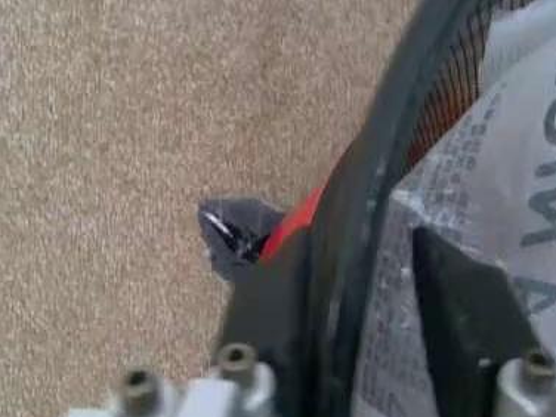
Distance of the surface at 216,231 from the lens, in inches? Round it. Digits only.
14
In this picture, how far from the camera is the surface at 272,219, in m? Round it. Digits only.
0.36
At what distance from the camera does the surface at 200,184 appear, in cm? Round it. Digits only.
37
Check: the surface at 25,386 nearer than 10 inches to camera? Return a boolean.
false
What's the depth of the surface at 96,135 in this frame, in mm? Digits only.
362
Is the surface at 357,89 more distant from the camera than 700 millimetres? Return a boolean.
false
